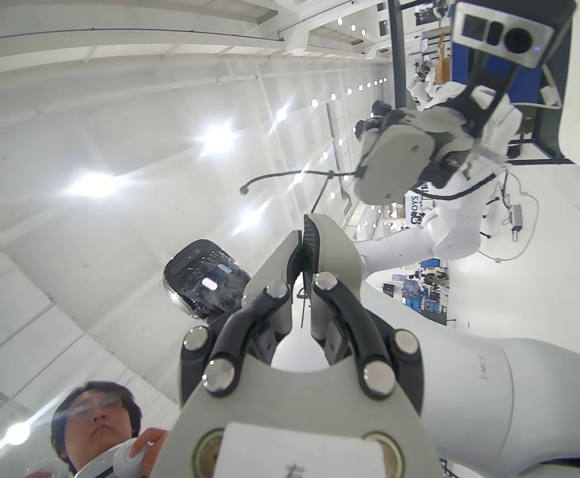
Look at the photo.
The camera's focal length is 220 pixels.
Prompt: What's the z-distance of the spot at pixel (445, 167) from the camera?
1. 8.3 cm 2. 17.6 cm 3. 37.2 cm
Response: 2

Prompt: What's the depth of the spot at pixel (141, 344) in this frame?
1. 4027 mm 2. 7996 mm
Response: 1

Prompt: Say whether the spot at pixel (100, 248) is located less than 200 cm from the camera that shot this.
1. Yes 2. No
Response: 2

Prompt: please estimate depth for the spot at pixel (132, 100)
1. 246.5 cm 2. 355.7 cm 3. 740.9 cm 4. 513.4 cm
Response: 2

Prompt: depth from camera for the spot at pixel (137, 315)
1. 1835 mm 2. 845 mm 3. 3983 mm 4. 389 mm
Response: 3

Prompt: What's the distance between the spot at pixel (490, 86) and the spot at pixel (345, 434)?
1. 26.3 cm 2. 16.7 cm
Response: 1

